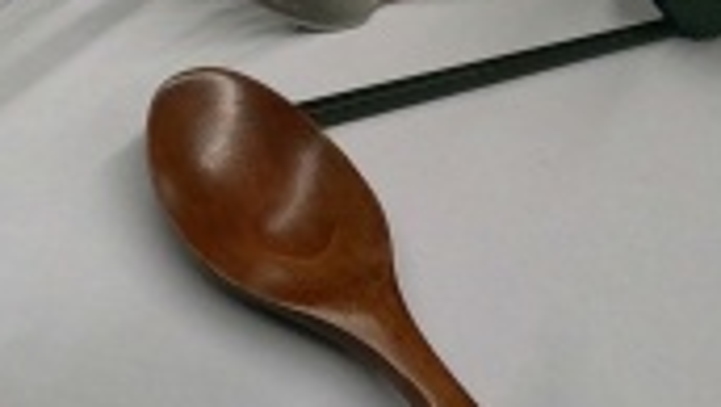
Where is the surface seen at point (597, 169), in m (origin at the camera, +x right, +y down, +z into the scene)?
(0.056, -0.008, 0.219)

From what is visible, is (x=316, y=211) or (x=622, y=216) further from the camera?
(x=622, y=216)

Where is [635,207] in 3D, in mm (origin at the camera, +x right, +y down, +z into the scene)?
(62, 1, 211)

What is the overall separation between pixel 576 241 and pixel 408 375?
0.061 metres

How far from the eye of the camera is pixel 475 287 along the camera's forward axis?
0.614ft

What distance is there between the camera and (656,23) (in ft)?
0.862

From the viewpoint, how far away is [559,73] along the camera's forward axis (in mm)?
245

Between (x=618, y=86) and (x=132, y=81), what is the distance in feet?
0.411

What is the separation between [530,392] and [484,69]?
96 millimetres

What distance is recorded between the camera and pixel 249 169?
18.5 centimetres

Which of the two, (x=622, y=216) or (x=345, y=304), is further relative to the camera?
(x=622, y=216)

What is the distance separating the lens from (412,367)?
0.160m

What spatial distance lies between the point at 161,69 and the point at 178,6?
0.092 ft

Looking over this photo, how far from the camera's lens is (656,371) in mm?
178

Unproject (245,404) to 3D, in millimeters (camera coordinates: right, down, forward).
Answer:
(-21, 36, 161)

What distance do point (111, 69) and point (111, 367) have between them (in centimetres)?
8.9

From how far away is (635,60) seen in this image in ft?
0.831

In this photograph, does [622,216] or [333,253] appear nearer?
[333,253]

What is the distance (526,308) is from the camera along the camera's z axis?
18.5cm

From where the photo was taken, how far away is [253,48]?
9.28 inches

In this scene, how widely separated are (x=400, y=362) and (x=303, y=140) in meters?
0.055
